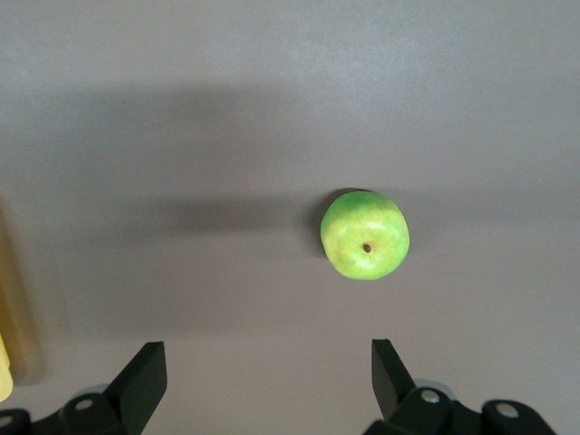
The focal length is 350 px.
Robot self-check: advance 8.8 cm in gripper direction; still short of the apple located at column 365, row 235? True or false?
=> True
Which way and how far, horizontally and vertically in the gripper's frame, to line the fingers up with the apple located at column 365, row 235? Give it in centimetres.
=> 7.5 cm to the right, 2.9 cm up
